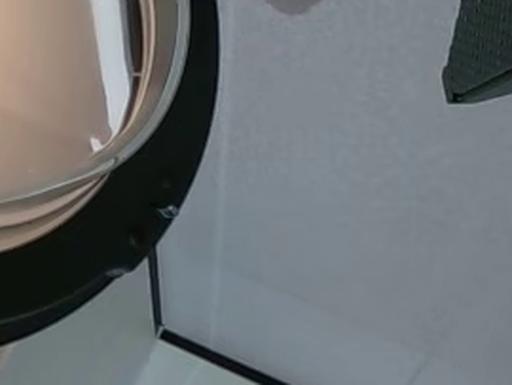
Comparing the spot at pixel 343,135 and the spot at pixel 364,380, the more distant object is the spot at pixel 364,380.
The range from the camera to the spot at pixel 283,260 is 4.2 feet.
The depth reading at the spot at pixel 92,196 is 1.6 feet.
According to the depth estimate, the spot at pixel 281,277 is 4.3 feet from the camera.
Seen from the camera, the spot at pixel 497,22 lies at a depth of 0.3 feet.
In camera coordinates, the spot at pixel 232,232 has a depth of 4.2 feet.
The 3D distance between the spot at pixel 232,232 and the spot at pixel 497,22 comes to 3.9 feet.
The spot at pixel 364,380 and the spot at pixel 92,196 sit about 3.7 feet from each other.
